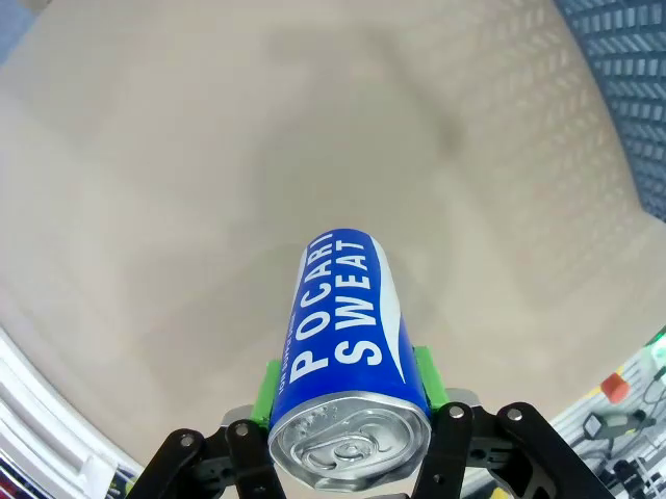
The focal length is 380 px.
**I want to know how far the spot at (x=265, y=161) is from the spot at (x=467, y=182). In millimetres, please. Use a full sentence.**
The segment joining the spot at (x=265, y=161) and the spot at (x=467, y=182) has a length of 135 mm.

**Estimate, in the real 3D scene, the distance from the spot at (x=649, y=247) to the spot at (x=578, y=130). In millimetres, please. Use a full sentence.**
In the real scene, the spot at (x=649, y=247) and the spot at (x=578, y=130) are separated by 152 mm, point to point.

**Of the spot at (x=383, y=385) and the spot at (x=201, y=230), which has the smaller depth? Use a full sentence.**
Checking the spot at (x=383, y=385) against the spot at (x=201, y=230), the one with less depth is the spot at (x=383, y=385).

